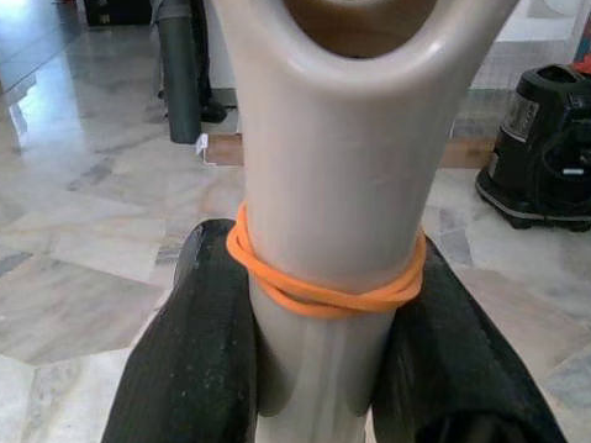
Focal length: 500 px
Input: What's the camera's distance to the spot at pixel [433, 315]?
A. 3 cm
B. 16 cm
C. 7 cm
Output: C. 7 cm
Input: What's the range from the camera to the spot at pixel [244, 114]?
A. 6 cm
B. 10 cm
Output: A. 6 cm
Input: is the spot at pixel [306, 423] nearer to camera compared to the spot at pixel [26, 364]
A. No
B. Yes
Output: B. Yes
